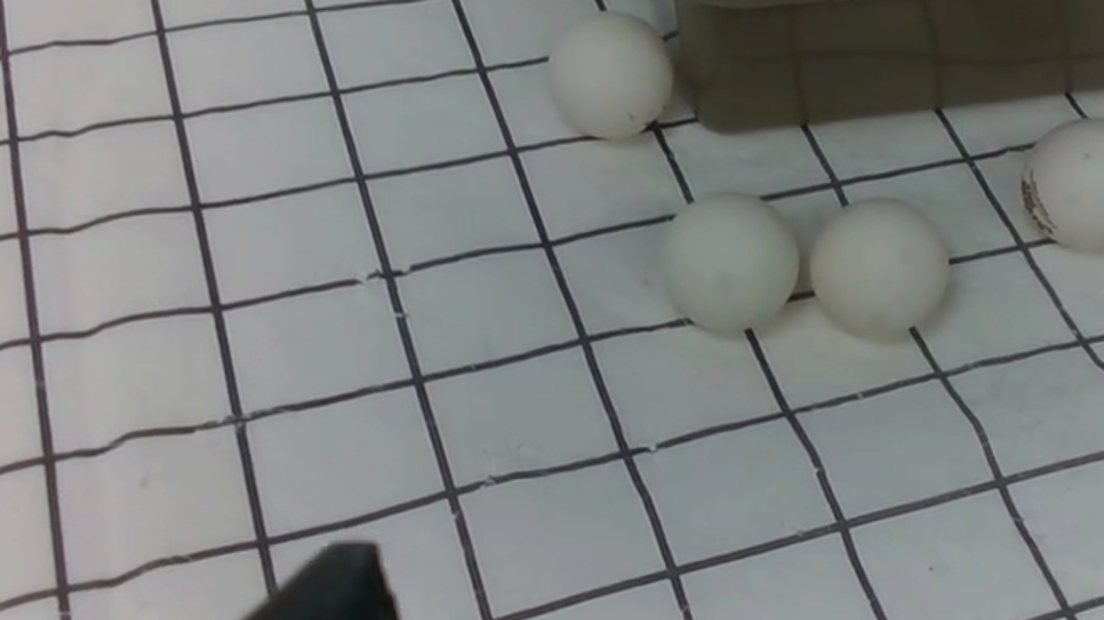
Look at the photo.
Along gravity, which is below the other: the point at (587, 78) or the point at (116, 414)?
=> point at (116, 414)
